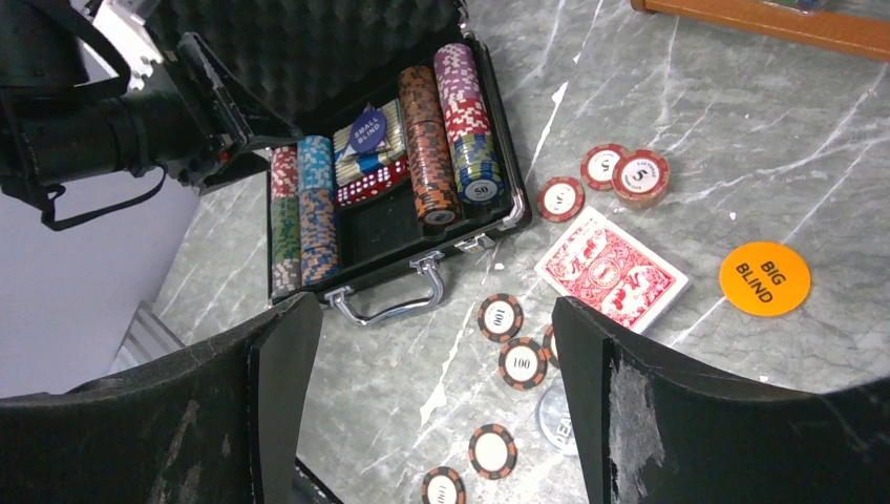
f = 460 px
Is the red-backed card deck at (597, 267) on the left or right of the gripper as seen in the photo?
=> right
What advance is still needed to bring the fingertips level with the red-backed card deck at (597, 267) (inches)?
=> 4.8 in
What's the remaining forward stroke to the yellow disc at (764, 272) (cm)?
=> 9.5 cm
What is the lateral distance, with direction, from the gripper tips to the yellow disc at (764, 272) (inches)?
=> 8.1 in to the right
